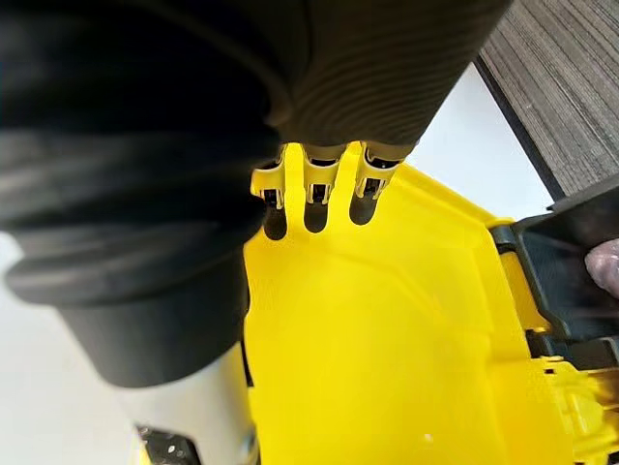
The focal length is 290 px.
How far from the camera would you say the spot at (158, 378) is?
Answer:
61 mm
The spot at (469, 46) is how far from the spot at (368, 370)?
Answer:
232 mm
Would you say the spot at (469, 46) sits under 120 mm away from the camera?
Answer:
yep
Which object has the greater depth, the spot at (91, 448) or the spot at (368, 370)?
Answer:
the spot at (368, 370)
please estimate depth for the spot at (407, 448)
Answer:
225 mm
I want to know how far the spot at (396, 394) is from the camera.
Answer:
242 mm
